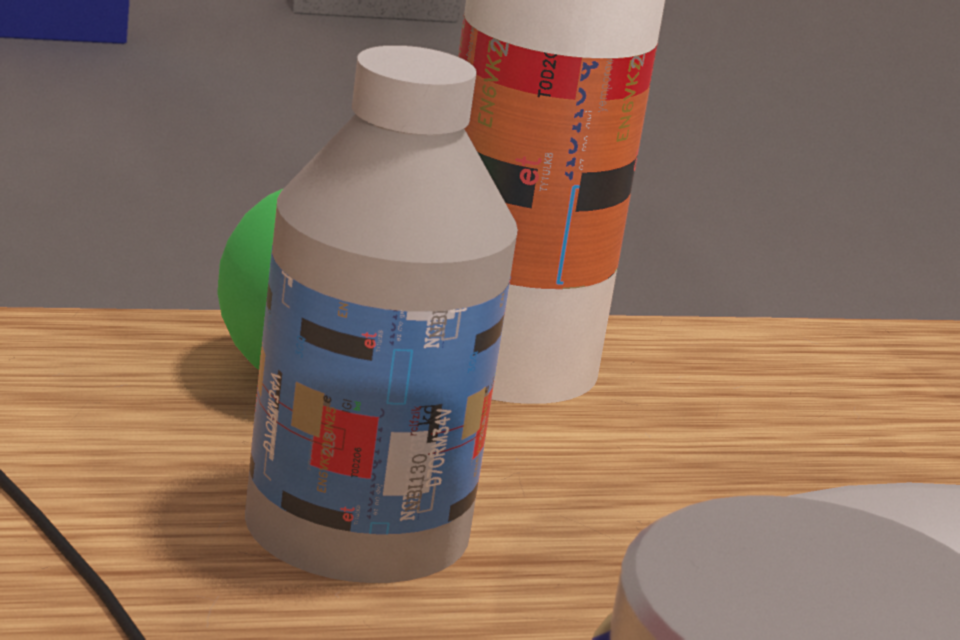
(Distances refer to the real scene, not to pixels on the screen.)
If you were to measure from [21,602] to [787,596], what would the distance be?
9.70 inches

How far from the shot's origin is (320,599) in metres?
0.53

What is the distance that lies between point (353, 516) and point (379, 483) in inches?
0.47

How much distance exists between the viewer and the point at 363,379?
20.39 inches

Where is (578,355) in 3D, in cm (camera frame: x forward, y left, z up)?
(65.4, -3.1, -1.1)

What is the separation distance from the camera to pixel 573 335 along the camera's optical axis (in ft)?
2.13

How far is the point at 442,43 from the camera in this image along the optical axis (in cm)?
328.8

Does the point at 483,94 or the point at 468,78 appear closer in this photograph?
the point at 468,78

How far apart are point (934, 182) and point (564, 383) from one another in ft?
7.97

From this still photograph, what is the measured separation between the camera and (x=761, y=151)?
3011 millimetres

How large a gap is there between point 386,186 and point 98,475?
0.431ft

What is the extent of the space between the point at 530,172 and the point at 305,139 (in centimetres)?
219.4

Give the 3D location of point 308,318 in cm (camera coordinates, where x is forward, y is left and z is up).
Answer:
(51.8, 4.3, 0.0)

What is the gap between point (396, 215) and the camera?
50.7 centimetres

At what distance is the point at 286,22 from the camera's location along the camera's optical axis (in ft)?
10.75

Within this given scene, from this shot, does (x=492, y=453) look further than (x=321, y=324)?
Yes

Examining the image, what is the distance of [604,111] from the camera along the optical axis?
61.6cm

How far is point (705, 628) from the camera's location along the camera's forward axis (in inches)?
12.50

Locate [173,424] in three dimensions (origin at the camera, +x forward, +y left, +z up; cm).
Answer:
(60.8, 9.1, -3.1)

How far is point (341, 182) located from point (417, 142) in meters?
0.02
